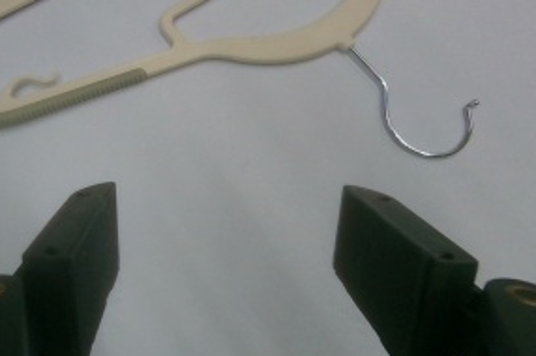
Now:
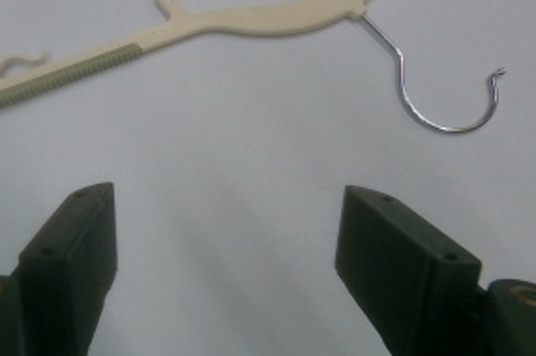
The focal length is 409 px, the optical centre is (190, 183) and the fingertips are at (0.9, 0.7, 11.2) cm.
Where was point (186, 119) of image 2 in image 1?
[187, 139]
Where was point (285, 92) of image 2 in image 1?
[279, 116]
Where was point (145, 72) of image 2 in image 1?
[149, 94]
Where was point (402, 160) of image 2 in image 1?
[385, 181]
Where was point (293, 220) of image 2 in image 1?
[286, 230]
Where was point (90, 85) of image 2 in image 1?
[98, 105]
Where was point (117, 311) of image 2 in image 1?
[118, 314]
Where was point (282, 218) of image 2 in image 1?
[275, 228]
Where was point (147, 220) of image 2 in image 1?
[147, 228]
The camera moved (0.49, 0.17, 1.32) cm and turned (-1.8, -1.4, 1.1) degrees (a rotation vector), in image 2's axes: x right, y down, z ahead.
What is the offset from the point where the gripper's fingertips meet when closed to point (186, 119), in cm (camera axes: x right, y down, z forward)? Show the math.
Match in image 1: (187, 139)
Lens distortion: small
With the camera's turn undone = (187, 139) rotated by (1.8, 1.4, -1.1) degrees = (196, 126)
Disparity in x = 196 - 186 = 10 px
Pixels from centre = 196 - 190 = 6 px
Depth = (focal length * move right - pixels from centre * move ahead) / disparity = (409 * 0.49 - 6 * 1.32) / 10 = (200.41 - 7.92) / 10 = 192.49 / 10 = 19.2 cm
Right of the camera = (x - centre x) * depth / focal length = (186 - 190) * 19.2 / 409 = -0.2 cm
Down from the camera = (y - centre y) * depth / focal length = (119 - 183) * 19.2 / 409 = -3.0 cm
Offset = (right, down, depth) - fingertips = (-0.2, -3.0, 19.2) - (0.9, 0.7, 11.2) = (-1.1, -3.7, 8.0) cm
Would the fingertips close on that exact spot? no
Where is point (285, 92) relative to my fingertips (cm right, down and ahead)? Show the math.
Match in image 1: (279, 116)
Lens distortion: small, but the shift is too small to rely on once the turn is undone
Depth by eye: about 19.3 cm
Right of the camera = (x - centre x) * depth / focal length = (285 - 190) * 19.3 / 409 = 4.5 cm
Down from the camera = (y - centre y) * depth / focal length = (92 - 183) * 19.3 / 409 = -4.3 cm
Offset = (right, down, depth) - fingertips = (4.5, -4.3, 19.3) - (0.9, 0.7, 11.2) = (3.6, -5.0, 8.1) cm
Would the fingertips close on that exact spot? no
